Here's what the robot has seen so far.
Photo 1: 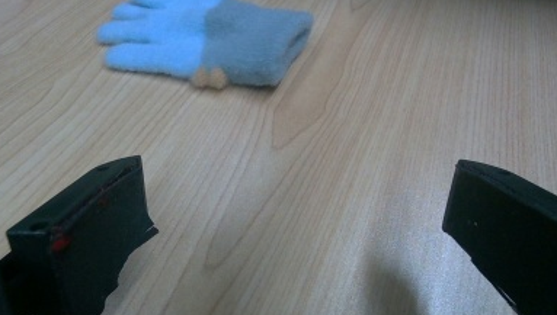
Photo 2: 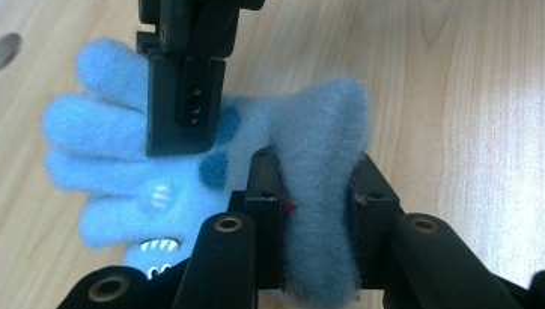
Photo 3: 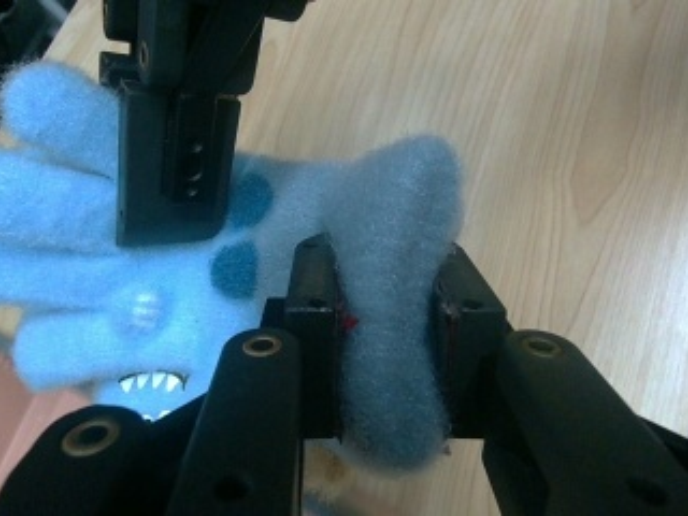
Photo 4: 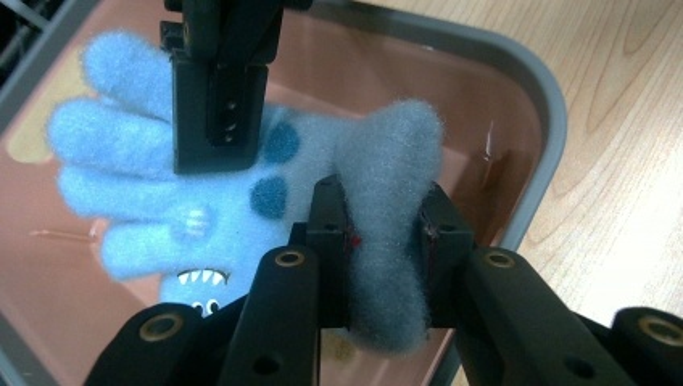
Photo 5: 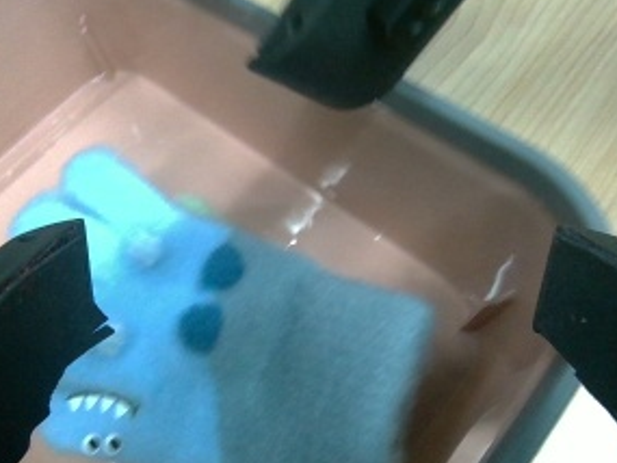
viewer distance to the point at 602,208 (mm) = 211
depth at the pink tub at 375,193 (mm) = 191
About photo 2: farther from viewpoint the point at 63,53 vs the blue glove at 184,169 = point at 63,53
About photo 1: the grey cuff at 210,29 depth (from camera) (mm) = 177
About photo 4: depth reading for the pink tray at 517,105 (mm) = 121
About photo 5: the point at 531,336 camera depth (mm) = 131
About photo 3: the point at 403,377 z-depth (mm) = 76
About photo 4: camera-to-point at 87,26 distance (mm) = 212
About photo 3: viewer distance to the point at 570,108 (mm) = 239
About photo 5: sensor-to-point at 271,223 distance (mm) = 216
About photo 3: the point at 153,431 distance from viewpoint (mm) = 60
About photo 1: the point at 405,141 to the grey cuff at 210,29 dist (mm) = 120
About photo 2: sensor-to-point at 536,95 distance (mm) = 153
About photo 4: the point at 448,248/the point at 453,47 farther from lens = point at 453,47
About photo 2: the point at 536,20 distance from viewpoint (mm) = 168
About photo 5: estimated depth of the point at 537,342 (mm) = 125
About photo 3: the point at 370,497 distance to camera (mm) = 201
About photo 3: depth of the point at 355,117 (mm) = 281
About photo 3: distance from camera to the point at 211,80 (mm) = 93
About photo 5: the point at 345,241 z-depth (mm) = 210
